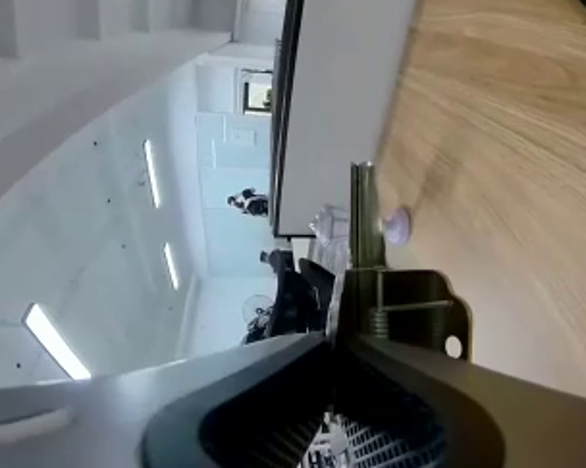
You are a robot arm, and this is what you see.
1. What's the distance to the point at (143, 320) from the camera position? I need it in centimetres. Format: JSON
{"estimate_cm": 582}
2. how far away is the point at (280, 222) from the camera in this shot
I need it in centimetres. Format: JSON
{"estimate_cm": 86}
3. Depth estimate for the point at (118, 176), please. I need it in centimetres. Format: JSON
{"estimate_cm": 487}
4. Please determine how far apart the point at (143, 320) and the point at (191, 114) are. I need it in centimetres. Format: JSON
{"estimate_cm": 422}
